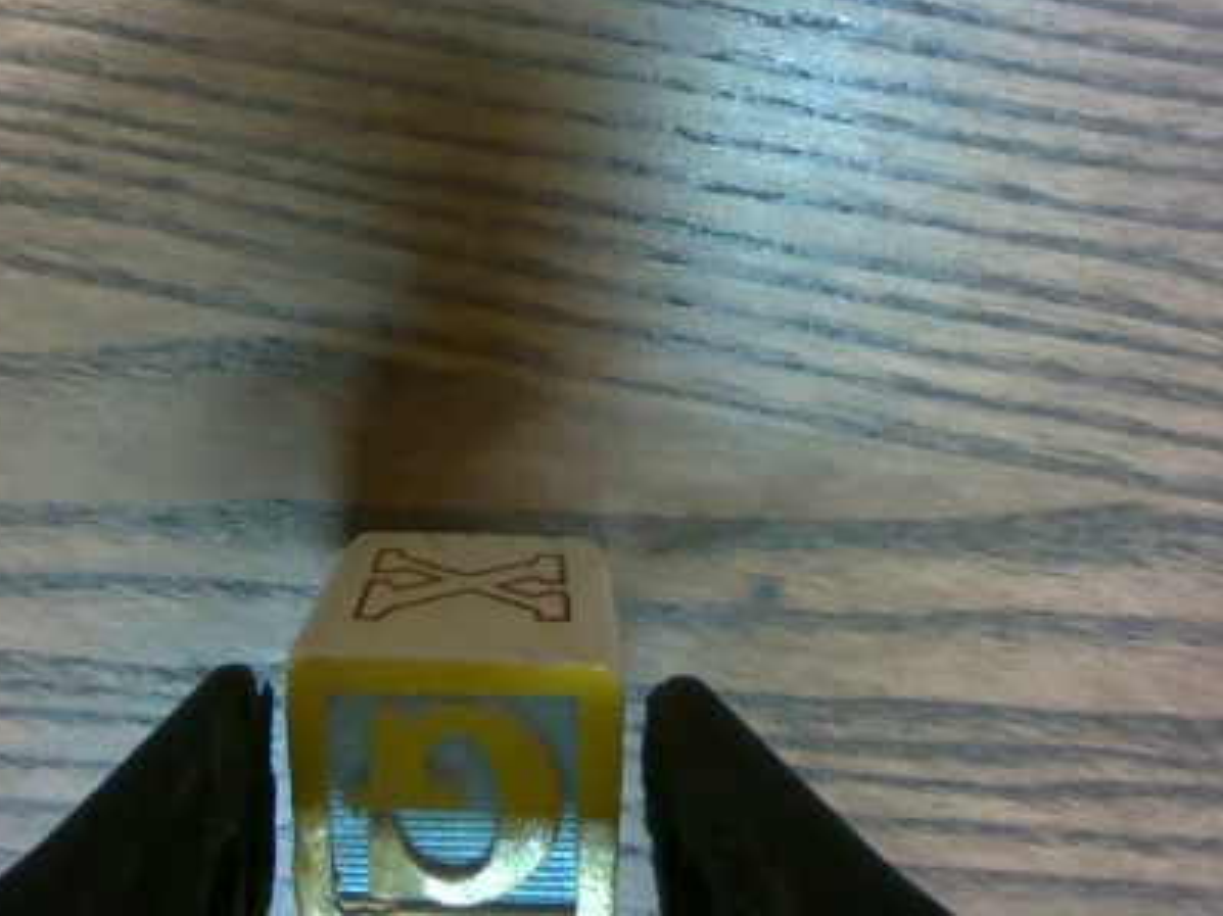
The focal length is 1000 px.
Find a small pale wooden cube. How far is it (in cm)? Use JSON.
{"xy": [461, 657], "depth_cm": 8.7}
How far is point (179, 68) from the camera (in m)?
0.107
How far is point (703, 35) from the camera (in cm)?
10.4
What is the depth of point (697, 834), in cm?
7.5
